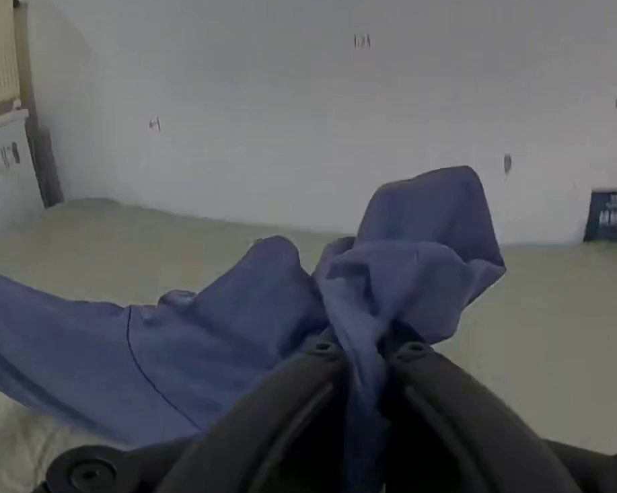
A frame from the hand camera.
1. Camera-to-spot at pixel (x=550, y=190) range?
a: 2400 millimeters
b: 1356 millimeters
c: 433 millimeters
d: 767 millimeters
d
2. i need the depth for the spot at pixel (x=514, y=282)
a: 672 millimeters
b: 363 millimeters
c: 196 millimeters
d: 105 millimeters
a
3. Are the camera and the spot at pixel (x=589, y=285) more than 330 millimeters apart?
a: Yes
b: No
a
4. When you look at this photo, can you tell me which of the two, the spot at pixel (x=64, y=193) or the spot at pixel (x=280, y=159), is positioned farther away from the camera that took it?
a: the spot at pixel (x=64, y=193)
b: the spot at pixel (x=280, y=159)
a
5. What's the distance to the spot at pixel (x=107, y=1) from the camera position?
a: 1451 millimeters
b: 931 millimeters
b
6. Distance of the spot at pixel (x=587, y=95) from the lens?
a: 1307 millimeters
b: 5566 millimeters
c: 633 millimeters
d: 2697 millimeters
c
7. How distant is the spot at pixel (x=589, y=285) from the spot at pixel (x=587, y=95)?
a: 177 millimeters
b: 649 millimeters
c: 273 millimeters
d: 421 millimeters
d
